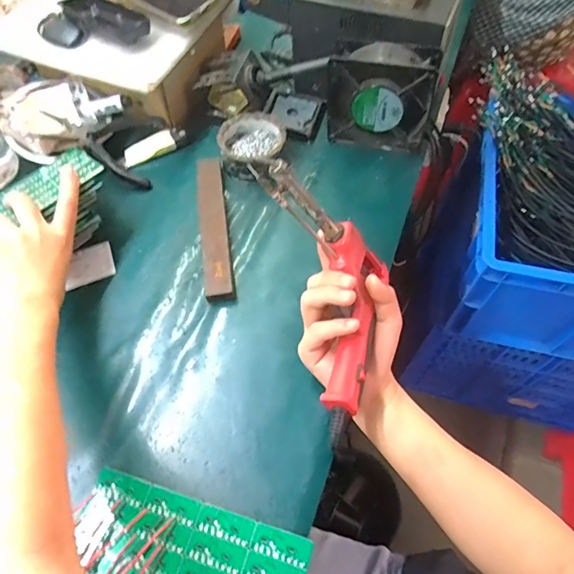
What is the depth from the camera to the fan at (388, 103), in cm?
52.6
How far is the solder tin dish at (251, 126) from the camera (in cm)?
54.8
